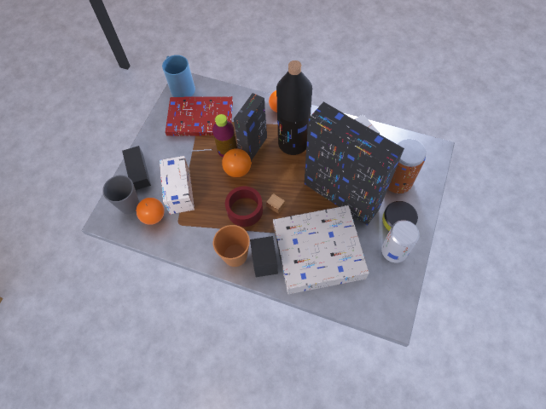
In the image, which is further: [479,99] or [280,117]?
[479,99]

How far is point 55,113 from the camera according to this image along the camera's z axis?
2.596 meters

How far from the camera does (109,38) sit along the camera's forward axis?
99.22 inches

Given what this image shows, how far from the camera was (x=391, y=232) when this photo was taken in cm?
107.1

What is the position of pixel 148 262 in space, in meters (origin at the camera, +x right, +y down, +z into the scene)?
(-0.595, 0.274, 2.185)

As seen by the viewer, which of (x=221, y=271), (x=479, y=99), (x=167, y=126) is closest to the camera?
(x=221, y=271)

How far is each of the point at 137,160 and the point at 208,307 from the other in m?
1.003

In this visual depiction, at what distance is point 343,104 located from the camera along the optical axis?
256.5 cm

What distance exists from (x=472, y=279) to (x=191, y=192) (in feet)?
4.806

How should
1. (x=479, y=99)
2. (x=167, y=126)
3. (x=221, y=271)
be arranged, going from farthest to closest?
(x=479, y=99)
(x=167, y=126)
(x=221, y=271)

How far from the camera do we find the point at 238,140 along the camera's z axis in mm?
1234

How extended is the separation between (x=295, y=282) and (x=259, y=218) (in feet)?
0.702

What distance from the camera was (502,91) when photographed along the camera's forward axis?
8.439ft

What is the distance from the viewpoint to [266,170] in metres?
1.290

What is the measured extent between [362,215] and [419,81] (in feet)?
5.648

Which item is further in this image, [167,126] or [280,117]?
[167,126]

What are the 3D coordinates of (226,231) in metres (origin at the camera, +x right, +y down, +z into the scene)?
(-0.114, 0.066, 1.131)

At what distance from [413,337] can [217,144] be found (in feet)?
4.229

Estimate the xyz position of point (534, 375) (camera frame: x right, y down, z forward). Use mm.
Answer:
(1082, 708, 1917)

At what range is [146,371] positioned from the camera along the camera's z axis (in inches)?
77.40

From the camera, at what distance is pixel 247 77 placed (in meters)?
2.673

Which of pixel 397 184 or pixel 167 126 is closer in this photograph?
pixel 397 184

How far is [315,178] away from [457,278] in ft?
4.055
